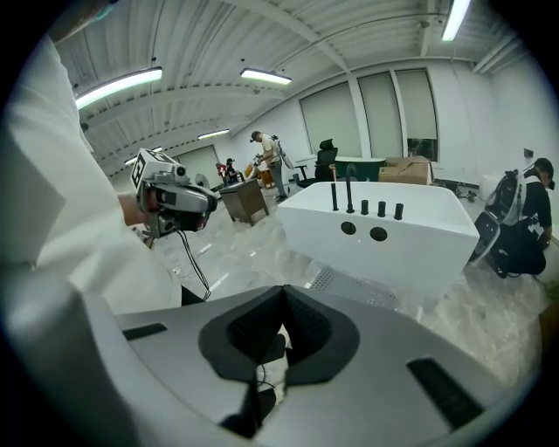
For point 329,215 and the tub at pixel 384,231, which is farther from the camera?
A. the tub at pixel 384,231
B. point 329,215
B. point 329,215

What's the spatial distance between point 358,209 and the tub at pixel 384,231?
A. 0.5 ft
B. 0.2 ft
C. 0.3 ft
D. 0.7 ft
D. 0.7 ft

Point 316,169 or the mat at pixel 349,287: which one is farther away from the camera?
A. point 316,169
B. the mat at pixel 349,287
A. point 316,169

